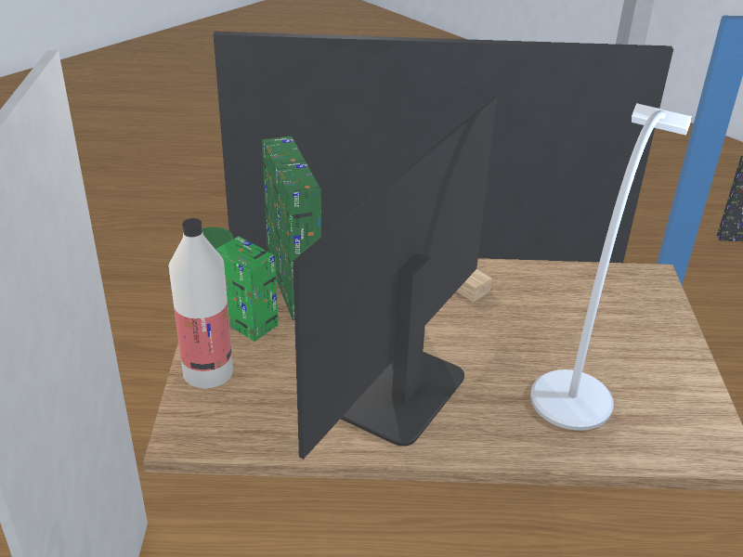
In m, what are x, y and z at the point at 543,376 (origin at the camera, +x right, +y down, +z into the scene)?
(0.302, 0.172, 1.576)

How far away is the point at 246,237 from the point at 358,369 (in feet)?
3.23

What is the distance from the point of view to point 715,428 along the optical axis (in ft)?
4.96

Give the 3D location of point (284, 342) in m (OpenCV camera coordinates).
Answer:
(-0.160, 0.117, 1.660)

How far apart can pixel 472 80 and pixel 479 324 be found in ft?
2.01

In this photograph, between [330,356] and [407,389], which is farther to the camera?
[407,389]

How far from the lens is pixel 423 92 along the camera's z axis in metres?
2.04

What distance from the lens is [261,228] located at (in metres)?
2.26

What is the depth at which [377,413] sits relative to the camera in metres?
1.50

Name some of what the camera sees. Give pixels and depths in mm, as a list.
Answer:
- monitor [386, 291]: 1365 mm

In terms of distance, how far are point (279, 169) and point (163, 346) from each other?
158.3 centimetres

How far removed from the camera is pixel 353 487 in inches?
101.11

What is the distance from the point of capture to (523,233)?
225.9cm

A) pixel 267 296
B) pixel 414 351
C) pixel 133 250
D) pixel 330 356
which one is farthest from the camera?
pixel 133 250

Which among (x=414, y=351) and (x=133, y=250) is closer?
(x=414, y=351)

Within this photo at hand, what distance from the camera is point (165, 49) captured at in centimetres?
508.6

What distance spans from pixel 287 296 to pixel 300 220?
197 millimetres

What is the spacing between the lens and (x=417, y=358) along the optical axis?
150.4cm
